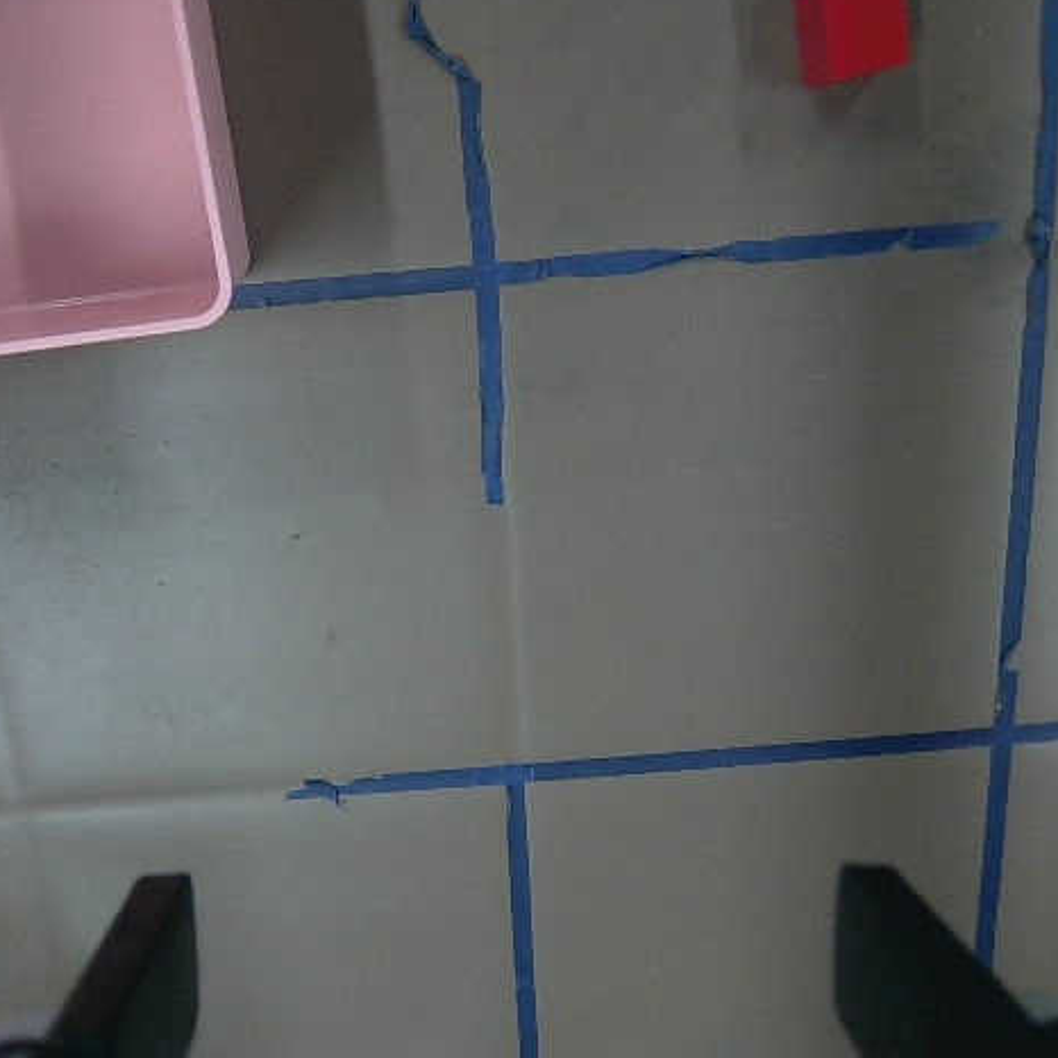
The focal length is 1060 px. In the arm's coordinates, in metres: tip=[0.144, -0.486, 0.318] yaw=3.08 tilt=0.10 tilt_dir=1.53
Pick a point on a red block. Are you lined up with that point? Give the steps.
Red block: at (852, 12)
Where the gripper would land: (456, 490)
Error right in the picture ≈ 0.152 m
Error up in the picture ≈ 0.189 m
Picture right, in the arm's axes = (cos(yaw), sin(yaw)) = (cos(3.08), sin(3.08)) = (-0.998, 0.062)
Picture up, in the arm's axes = (-sin(yaw), cos(yaw)) = (-0.062, -0.998)
Move = error right × picture right + error up × picture up = 0.152 × (-0.998, 0.062) + 0.189 × (-0.062, -0.998) = (-0.163, -0.179) m
Goal = tip + move = (0.144, -0.486) + (-0.163, -0.179) = (-0.019, -0.665) m
Length of the move = √((-0.163)² + (-0.179)²) = 0.242 m
Lined up (within 0.02 m)? 0.242 ≥ 0.02, so no
